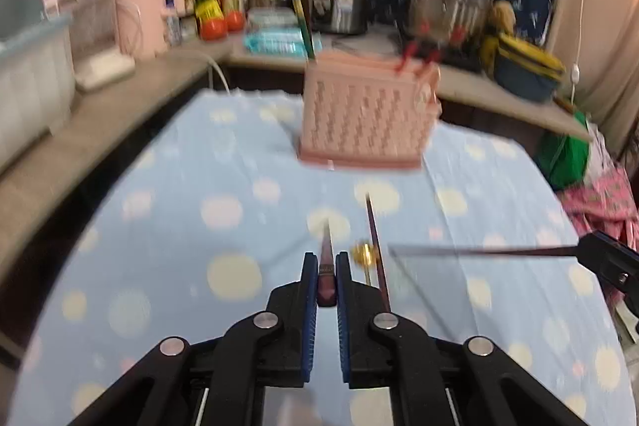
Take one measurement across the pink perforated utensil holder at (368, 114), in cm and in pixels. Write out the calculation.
Real span ≈ 15.6 cm
Edges: (366, 166), (375, 57)
Apparent span = √((375 - 366)² + (166 - 57)²) = 109 px
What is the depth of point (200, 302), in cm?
25.1
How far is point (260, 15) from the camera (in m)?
0.845
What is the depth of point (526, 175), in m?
0.490
